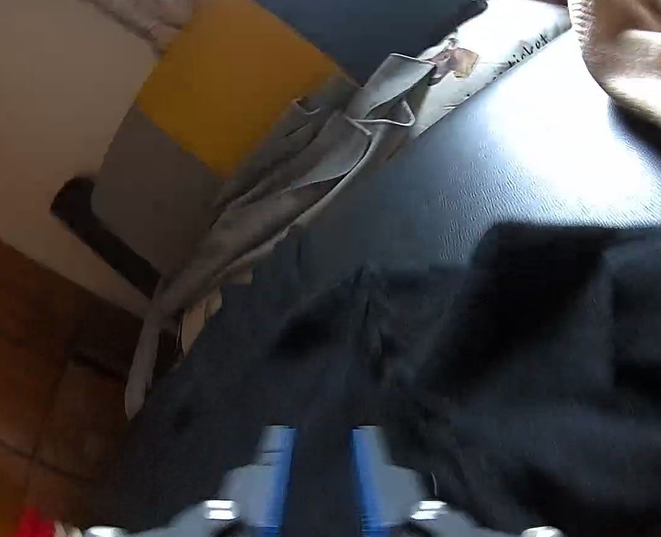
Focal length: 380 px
Q: From where the camera stands, is the spot at pixel x=459, y=454 or the spot at pixel x=491, y=518 closer? Tell me briefly.
A: It's the spot at pixel x=491, y=518.
Q: What depth would a depth sensor at the camera report for the spot at pixel x=462, y=173? A rough figure will do. Tell me briefly.
A: Maybe 28 centimeters.
Q: Pick the farther one: the spot at pixel x=71, y=67 or the spot at pixel x=579, y=452. Tell me briefly.
A: Farther: the spot at pixel x=71, y=67
Q: Tell me how far into the scene the spot at pixel x=247, y=140 sits, measured from the camera. A rough figure will do. Tell me briefly.
A: It's roughly 83 centimeters from the lens.
Q: distance from camera to the spot at pixel x=381, y=236? A rough figure will do. Tell me briefly.
A: The spot at pixel x=381, y=236 sits about 30 centimeters away.
